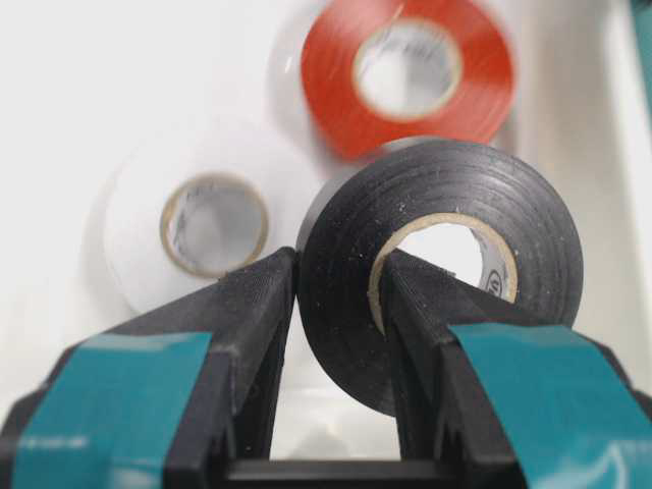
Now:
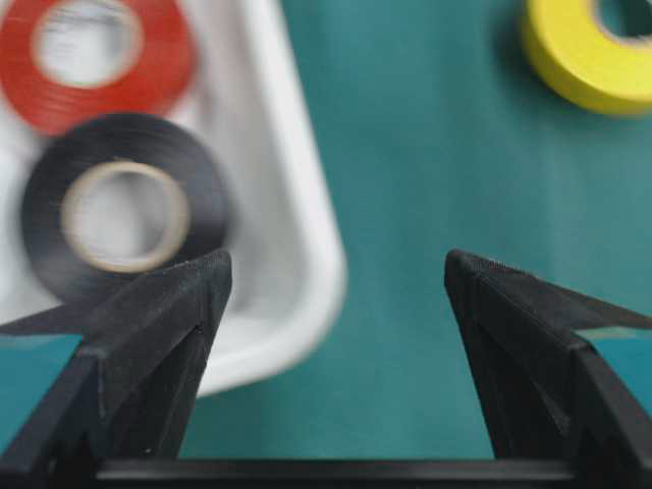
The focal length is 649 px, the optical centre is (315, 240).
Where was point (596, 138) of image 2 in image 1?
out of view
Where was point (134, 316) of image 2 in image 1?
on the gripper
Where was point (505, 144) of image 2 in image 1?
out of view
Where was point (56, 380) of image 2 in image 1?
on the gripper
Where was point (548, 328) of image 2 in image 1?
on the gripper
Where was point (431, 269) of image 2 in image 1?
out of view
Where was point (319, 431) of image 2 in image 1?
out of view
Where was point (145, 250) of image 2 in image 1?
hidden
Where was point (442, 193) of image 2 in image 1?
out of view
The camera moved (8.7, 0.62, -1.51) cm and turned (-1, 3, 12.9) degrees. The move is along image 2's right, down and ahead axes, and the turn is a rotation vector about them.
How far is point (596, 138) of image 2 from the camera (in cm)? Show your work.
Same point in image 1: out of view, so can't triangulate
Depth by eye: about 24.1 cm
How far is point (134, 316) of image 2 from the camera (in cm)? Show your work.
Same point in image 1: it moves with the camera, so can't triangulate
Depth by eye: about 11.2 cm
